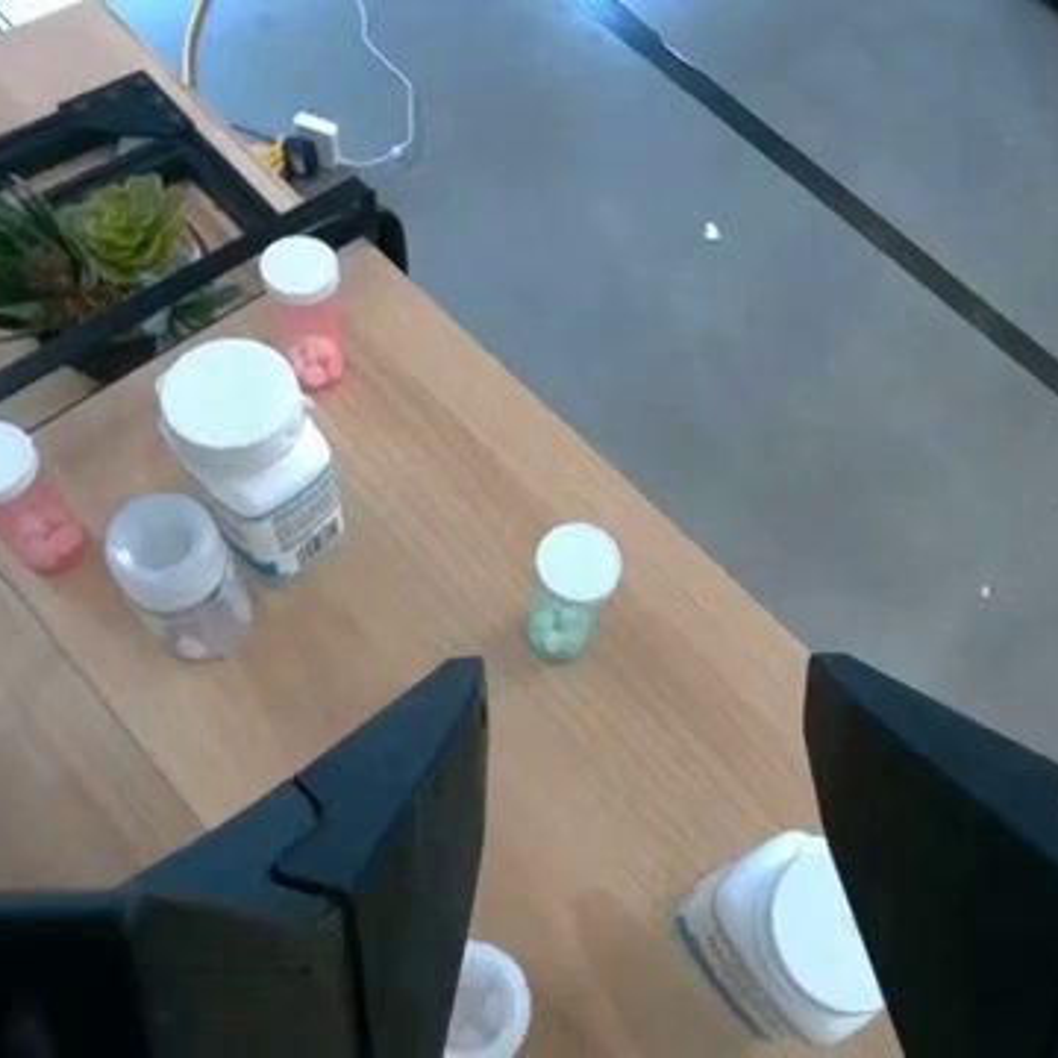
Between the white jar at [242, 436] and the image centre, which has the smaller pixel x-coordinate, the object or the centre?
The object.
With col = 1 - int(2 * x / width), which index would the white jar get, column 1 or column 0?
Column 1.
